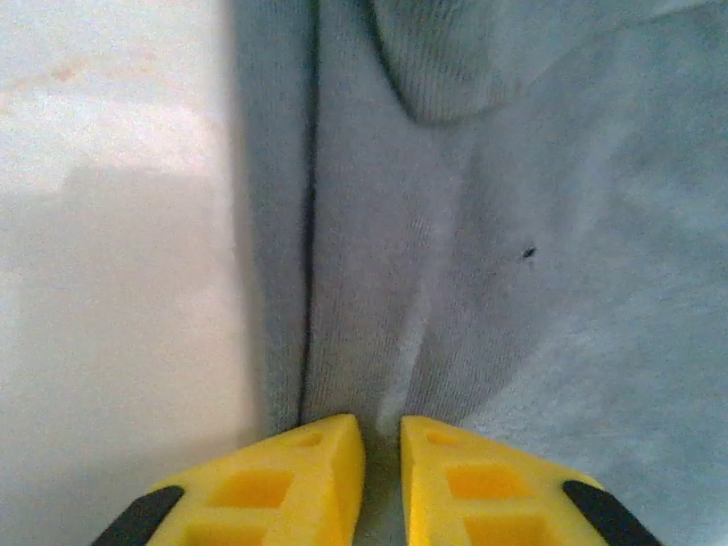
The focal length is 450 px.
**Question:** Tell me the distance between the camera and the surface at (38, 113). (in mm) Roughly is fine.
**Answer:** about 63 millimetres

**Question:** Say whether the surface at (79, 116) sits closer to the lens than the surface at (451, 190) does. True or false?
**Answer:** true

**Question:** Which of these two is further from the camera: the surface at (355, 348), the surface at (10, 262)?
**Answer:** the surface at (355, 348)

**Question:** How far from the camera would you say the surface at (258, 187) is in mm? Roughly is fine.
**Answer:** about 78 millimetres

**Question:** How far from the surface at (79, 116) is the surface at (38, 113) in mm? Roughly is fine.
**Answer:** about 5 millimetres

